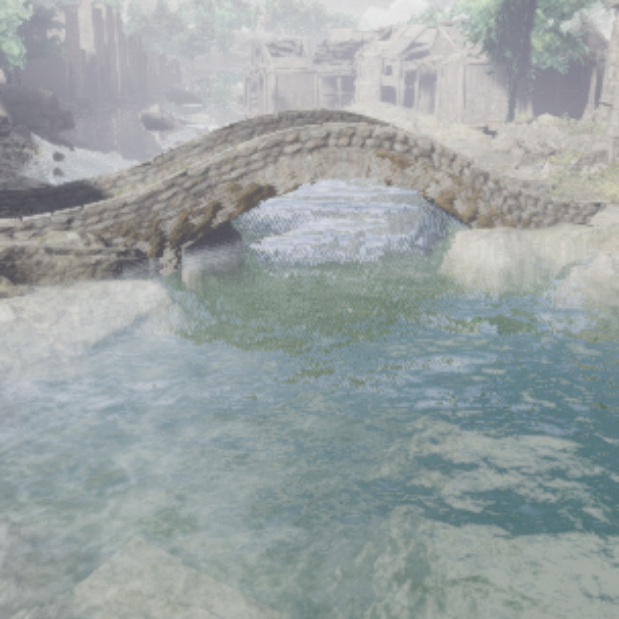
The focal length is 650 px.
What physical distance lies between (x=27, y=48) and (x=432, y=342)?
59943 mm

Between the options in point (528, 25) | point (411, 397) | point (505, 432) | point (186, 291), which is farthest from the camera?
point (528, 25)

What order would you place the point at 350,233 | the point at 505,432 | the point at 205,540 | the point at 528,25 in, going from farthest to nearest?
the point at 528,25, the point at 350,233, the point at 505,432, the point at 205,540

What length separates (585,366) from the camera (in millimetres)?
14827

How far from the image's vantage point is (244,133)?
22.2 m

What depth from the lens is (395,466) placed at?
40.6ft

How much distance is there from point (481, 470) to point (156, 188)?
1163cm

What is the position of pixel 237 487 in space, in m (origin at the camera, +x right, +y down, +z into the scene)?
(-1.08, 2.88, 11.86)

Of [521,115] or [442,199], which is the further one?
[521,115]

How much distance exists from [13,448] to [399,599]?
23.4 ft

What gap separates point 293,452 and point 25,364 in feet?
19.3

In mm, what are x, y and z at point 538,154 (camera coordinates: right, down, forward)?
(11426, -7744, 30577)

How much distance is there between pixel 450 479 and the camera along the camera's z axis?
11901 millimetres

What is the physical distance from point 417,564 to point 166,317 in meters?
9.24

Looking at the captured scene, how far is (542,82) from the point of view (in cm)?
5012

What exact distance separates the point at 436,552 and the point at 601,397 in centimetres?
565

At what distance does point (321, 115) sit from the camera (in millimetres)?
22535

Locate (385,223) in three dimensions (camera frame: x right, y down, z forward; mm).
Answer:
(3248, -3669, 27119)

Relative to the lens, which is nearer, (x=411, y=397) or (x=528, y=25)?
(x=411, y=397)

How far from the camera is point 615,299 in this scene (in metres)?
17.5

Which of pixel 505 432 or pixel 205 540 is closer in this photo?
pixel 205 540

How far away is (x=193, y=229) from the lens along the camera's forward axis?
19.3 meters

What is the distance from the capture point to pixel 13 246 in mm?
16706
